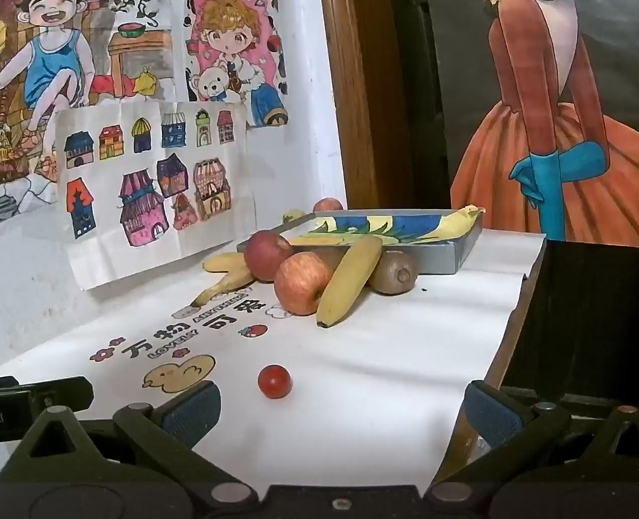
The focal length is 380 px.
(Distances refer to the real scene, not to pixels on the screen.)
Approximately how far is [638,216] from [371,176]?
669 millimetres

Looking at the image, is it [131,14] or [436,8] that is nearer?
[131,14]

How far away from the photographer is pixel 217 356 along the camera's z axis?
1.116ft

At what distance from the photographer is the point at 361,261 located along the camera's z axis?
38.1cm

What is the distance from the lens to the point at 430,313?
36.3 cm

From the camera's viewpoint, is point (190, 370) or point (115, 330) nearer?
point (190, 370)

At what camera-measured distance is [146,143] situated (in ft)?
1.713

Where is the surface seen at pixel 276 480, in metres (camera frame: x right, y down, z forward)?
(-0.027, 0.126, 0.188)

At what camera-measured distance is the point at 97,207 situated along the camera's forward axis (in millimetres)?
473

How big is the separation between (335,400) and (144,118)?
501mm

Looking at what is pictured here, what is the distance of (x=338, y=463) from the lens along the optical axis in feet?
0.643

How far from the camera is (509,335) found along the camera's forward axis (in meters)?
0.306

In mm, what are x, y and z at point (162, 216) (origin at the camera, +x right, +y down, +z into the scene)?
(-247, -71, 556)

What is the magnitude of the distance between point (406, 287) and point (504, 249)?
0.734 ft

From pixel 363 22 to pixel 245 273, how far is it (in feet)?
2.087

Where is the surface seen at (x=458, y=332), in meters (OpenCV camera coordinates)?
(0.125, 0.065, 0.319)

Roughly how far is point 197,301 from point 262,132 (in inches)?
15.91

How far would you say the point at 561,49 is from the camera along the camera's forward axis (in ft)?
2.137

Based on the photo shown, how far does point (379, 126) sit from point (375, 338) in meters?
0.612

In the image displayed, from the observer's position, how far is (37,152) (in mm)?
388

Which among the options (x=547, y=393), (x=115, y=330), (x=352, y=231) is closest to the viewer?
(x=115, y=330)

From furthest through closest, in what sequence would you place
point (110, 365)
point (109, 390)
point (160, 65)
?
point (160, 65), point (110, 365), point (109, 390)

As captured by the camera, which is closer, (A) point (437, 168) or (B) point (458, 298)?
(B) point (458, 298)
